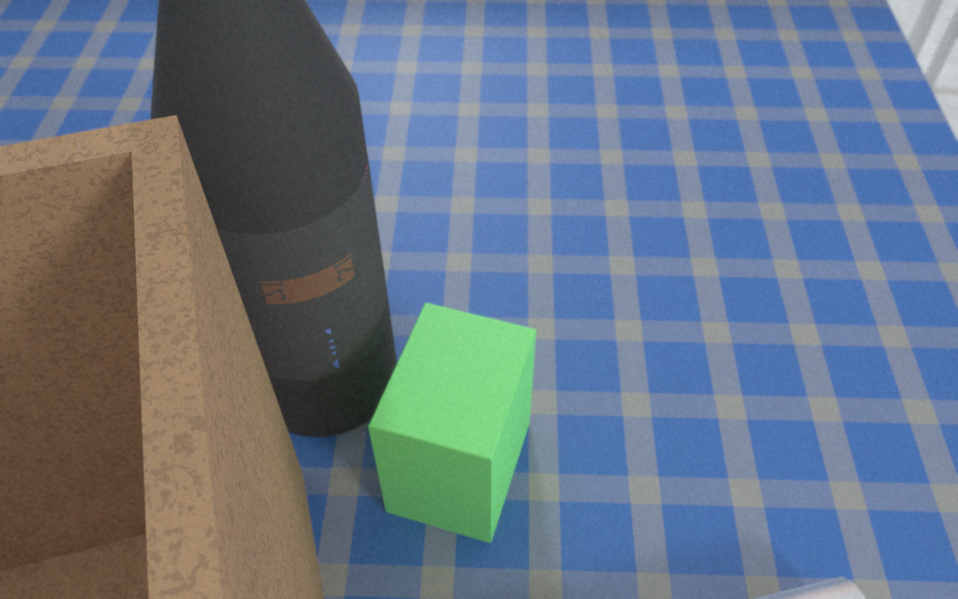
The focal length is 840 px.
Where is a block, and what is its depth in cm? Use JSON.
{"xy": [454, 420], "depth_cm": 26.6}
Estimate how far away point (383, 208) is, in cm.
41.5
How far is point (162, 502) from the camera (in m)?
0.131
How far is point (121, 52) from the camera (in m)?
0.501
